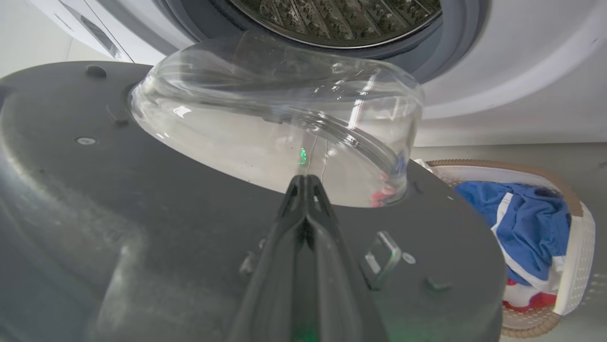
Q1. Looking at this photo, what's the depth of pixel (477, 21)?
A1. 189 millimeters

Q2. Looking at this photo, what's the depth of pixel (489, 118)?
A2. 328 millimeters

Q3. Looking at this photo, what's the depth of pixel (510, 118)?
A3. 311 millimeters

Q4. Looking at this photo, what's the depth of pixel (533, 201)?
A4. 362 millimeters

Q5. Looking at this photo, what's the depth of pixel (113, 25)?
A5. 299 millimeters

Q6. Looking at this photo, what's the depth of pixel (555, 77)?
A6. 203 millimeters

